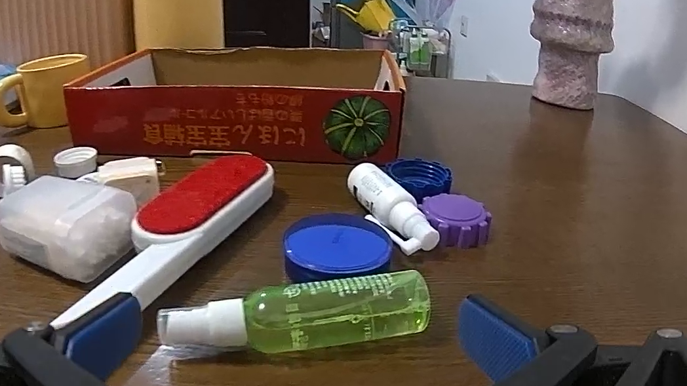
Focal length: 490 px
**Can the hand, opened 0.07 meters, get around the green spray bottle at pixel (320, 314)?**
Yes

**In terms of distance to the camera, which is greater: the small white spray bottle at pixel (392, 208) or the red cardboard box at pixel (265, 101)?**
red cardboard box

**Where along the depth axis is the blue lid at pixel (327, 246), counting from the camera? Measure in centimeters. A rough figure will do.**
29

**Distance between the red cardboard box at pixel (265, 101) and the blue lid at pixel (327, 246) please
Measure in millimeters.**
175

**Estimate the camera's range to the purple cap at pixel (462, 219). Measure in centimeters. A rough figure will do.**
31

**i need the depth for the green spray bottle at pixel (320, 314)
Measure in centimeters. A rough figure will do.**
22

